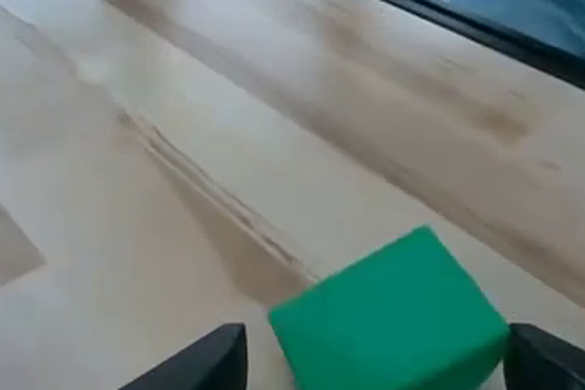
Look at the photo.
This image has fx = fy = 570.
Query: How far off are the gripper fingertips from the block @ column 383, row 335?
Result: 0.008 meters.
